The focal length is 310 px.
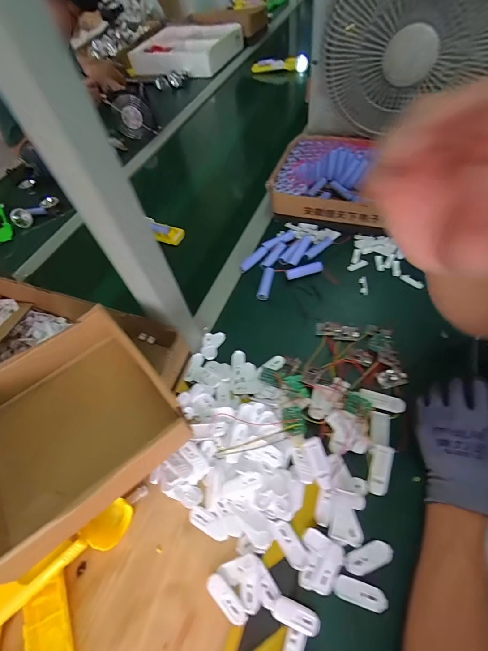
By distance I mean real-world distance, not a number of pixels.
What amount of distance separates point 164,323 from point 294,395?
20.8 centimetres

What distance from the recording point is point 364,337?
0.491 metres

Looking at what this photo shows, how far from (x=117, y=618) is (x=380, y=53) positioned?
0.926m

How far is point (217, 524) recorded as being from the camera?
0.365m

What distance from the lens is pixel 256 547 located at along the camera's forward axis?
0.345 metres

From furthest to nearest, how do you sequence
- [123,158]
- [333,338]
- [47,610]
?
[123,158], [333,338], [47,610]

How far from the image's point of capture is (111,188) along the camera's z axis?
272 millimetres

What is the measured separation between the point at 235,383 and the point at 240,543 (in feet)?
0.657

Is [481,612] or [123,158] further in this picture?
[123,158]

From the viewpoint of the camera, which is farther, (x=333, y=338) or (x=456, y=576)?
(x=333, y=338)

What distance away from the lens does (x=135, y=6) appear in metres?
1.329

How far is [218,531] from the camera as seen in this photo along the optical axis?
1.183 feet

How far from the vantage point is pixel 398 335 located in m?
0.624

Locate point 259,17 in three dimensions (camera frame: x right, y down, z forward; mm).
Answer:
(51, -1020, 1037)

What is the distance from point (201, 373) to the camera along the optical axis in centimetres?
47.7

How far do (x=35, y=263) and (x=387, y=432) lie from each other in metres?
0.734

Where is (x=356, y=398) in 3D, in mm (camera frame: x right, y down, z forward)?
(152, 98, 424)

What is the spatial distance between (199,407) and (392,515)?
0.268 metres

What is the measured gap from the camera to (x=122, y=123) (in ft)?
2.985

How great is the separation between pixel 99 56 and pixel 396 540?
1771 millimetres

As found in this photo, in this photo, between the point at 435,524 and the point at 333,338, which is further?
the point at 333,338

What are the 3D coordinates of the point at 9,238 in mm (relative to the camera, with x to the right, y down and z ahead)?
(-549, -202, 732)

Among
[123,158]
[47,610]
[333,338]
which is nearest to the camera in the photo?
[47,610]
